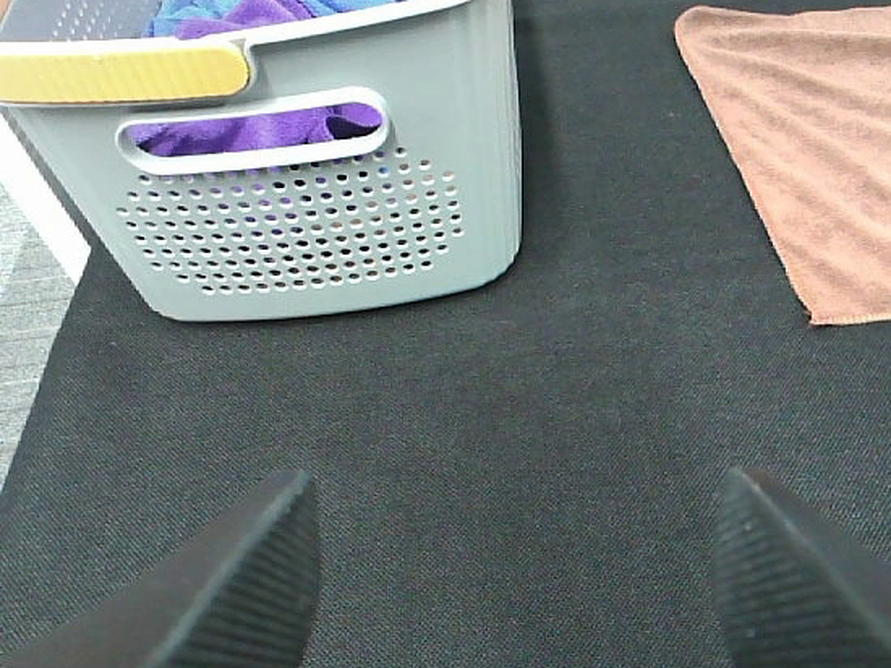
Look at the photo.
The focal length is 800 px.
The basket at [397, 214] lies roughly 31.7 centimeters from the fingertips.
